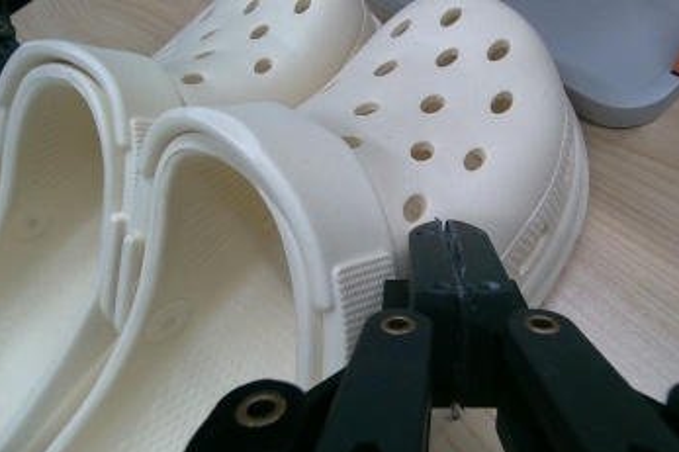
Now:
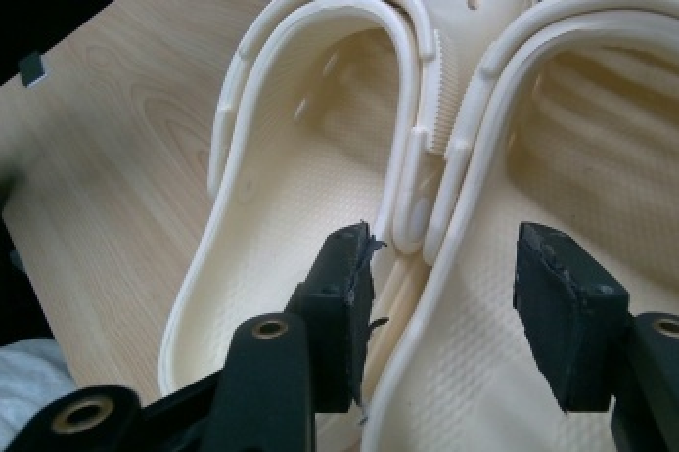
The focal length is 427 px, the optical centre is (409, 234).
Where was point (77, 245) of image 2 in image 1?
out of view
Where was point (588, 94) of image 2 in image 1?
hidden
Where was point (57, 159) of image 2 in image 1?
out of view
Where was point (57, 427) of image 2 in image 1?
on the gripper
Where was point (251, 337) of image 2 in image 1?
on the gripper
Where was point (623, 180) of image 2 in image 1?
hidden
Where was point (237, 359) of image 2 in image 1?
on the gripper
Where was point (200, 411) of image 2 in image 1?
on the gripper
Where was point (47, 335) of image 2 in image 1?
out of view
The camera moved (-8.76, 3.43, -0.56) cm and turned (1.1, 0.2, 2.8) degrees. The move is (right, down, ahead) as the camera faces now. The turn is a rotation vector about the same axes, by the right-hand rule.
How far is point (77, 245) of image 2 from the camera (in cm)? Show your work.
Same point in image 1: out of view, so can't triangulate
Estimated depth ≈ 26.2 cm
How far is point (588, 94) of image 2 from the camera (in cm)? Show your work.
Same point in image 1: hidden, so can't triangulate
Estimated depth ≈ 21.3 cm
